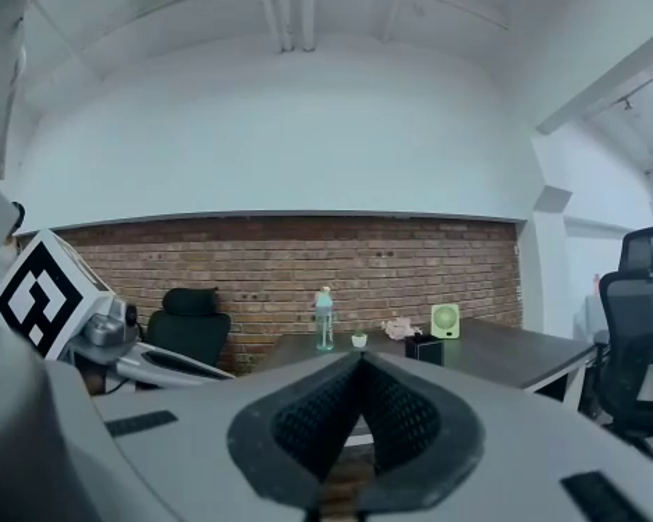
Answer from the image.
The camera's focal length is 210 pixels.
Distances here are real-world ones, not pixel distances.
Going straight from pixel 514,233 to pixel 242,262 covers 1948 millimeters.
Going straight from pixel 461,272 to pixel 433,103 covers 1259 millimeters.
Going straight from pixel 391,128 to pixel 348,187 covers 523 millimeters.
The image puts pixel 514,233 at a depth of 1221 millimeters.
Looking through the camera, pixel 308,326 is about 1194 millimeters away.
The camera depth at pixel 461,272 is 1204 millimeters.
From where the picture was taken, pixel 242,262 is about 1236 millimeters away.
